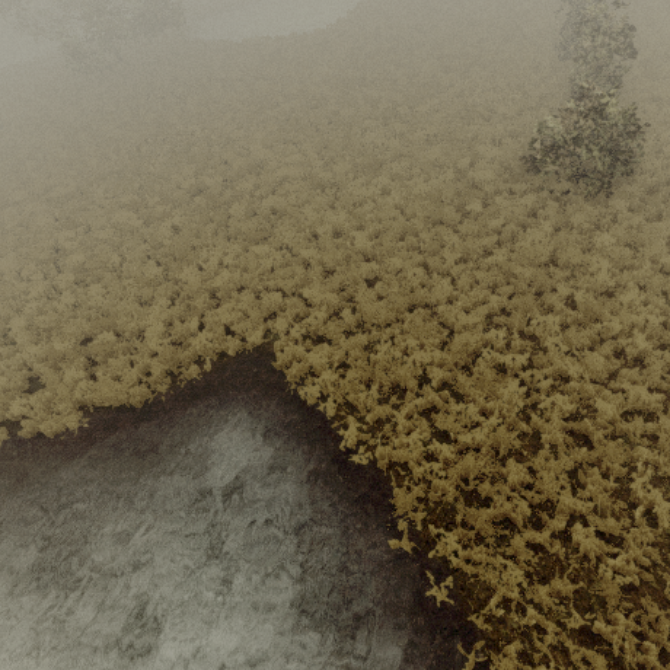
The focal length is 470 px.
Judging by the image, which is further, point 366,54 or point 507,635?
point 366,54

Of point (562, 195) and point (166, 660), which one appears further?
point (562, 195)

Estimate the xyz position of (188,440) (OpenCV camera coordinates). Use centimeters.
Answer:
(-315, 223, 1047)

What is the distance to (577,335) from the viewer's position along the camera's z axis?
32.7 feet

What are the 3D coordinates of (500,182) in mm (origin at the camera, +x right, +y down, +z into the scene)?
(5362, -4958, 14502)

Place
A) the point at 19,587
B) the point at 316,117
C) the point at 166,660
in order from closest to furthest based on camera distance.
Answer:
the point at 166,660, the point at 19,587, the point at 316,117

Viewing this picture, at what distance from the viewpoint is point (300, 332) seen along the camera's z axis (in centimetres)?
1167

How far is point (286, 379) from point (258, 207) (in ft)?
26.8

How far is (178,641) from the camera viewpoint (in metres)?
7.97

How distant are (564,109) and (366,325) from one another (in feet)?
27.7

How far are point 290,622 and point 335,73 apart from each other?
27.2 m

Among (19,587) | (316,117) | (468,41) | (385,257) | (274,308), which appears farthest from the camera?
(468,41)

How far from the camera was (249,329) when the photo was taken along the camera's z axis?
39.0 feet

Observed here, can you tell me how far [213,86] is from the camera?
1125 inches

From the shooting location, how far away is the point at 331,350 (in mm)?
11055

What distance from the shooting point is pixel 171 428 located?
35.3 feet

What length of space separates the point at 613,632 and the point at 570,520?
155 centimetres

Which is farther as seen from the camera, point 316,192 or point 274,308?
point 316,192

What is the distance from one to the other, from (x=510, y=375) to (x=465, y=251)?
4366 millimetres

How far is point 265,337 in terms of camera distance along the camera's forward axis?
1220 centimetres
